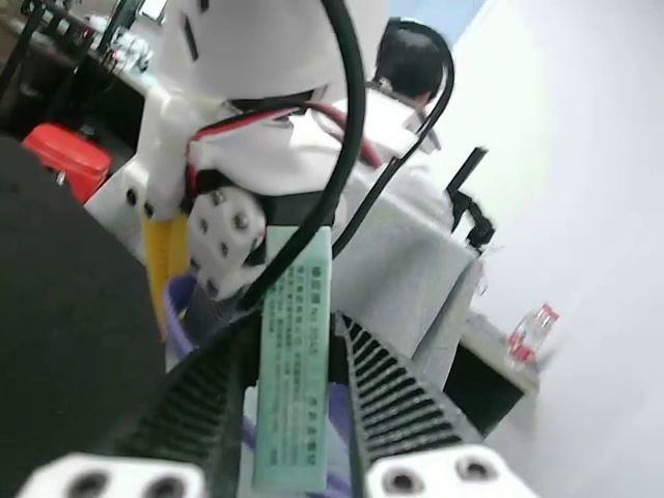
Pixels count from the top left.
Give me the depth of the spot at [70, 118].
82.6 inches.
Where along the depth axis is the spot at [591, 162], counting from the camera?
75.7 inches.
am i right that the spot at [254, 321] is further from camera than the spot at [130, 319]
No.
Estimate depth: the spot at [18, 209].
19.4 inches.
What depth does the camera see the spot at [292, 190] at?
6.6 inches.
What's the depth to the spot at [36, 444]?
10.9 inches.
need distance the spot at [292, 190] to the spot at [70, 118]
90.5 inches.
